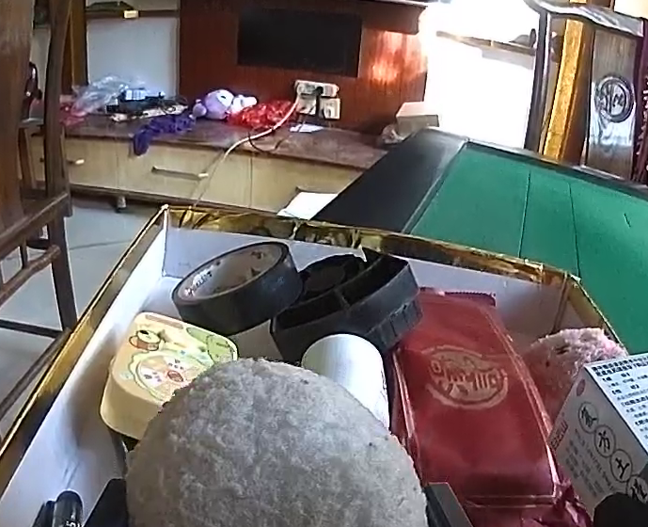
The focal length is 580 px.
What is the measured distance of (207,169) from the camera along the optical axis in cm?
217.0

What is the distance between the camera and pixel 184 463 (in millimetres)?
90

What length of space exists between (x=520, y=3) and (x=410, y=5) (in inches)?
16.75

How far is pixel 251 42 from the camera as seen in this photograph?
7.672ft

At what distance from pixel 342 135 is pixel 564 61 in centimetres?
92.7

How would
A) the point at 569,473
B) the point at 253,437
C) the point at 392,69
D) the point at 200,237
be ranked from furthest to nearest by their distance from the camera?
1. the point at 392,69
2. the point at 200,237
3. the point at 569,473
4. the point at 253,437

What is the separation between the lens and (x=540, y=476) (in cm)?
18.6

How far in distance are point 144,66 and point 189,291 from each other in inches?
101.11

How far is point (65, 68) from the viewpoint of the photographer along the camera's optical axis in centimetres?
248.4

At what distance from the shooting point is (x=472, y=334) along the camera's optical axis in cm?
25.7

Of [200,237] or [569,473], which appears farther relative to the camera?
[200,237]

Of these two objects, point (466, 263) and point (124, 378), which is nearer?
point (124, 378)

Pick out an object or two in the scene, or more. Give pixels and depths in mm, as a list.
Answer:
- grey fluffy ball [276,514]: 86 mm
- gold-edged white box [181,241]: 293 mm

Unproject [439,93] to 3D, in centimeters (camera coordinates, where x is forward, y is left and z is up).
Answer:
(223.5, -46.5, 68.9)

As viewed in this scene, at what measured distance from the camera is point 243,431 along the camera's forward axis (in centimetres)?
9.3

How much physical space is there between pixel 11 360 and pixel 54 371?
1.41 m

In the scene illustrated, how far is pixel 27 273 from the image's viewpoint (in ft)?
3.64

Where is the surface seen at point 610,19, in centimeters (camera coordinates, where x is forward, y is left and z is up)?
(104.9, -60.8, 53.8)
